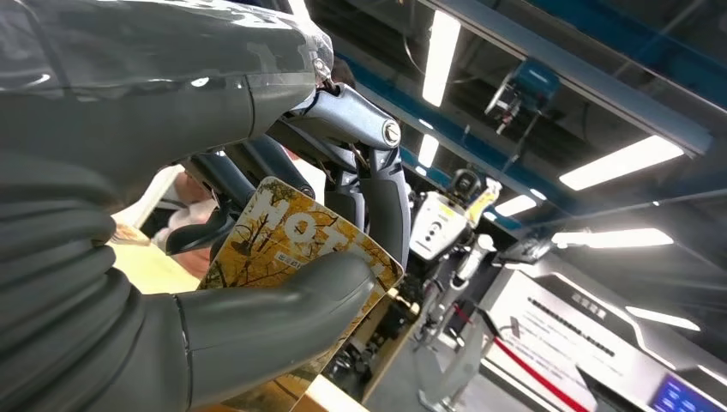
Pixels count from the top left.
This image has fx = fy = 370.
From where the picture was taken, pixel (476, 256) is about 7.4 feet away.
